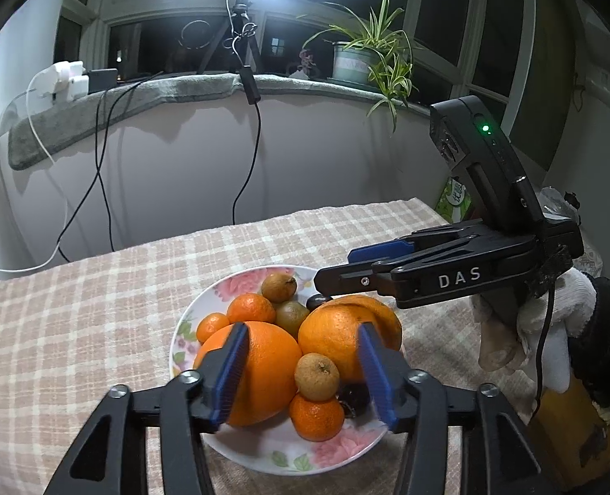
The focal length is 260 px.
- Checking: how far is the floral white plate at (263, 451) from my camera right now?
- The camera is 12cm from the floral white plate at (263, 451).
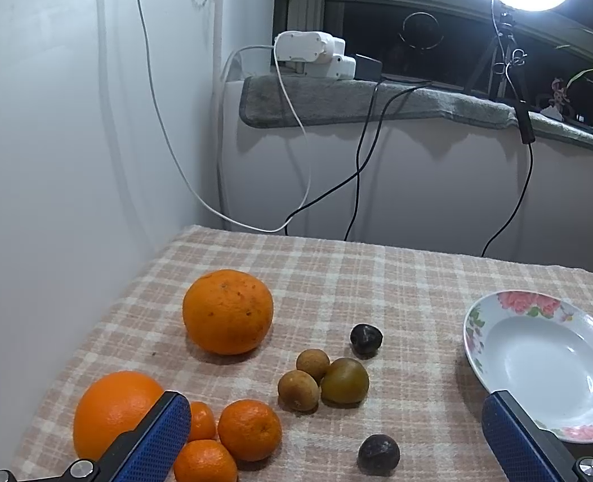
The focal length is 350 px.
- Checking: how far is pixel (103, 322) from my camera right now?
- The camera is 29cm from pixel (103, 322).
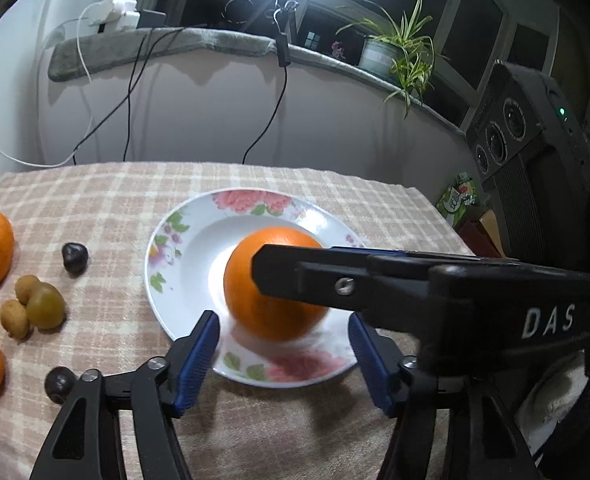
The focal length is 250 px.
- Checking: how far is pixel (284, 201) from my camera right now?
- The camera is 23cm from pixel (284, 201).
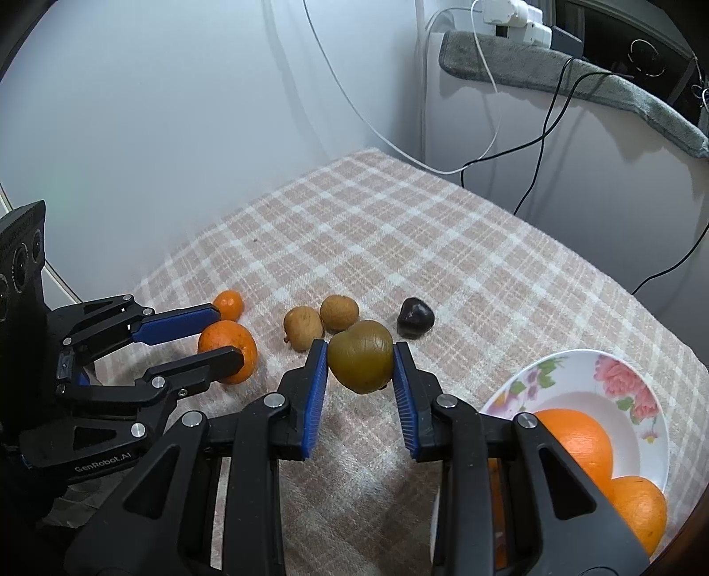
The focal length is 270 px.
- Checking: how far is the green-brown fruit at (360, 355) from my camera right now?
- The camera is 11cm from the green-brown fruit at (360, 355).
